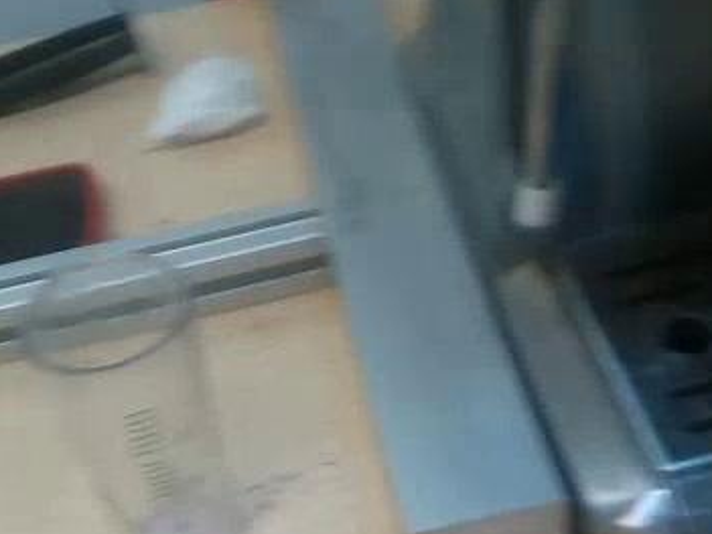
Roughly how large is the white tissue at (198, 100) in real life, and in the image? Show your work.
Actual size ≈ 5.4 cm
Edges: (158, 110), (259, 87)
Size in pixels = √((259 - 158)² + (110 - 87)²) = 104 px
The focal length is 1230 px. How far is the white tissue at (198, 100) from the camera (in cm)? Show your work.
Distance = focal length · actual size / size in pixels = 1230 · 5.4 / 104 = 63.9 cm
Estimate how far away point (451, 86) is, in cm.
49.0
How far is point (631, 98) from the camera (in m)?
0.42
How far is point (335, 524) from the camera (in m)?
0.46
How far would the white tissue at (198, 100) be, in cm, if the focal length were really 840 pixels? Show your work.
Distance = focal length · actual size / size in pixels = 840 · 5.4 / 104 = 43.6 cm
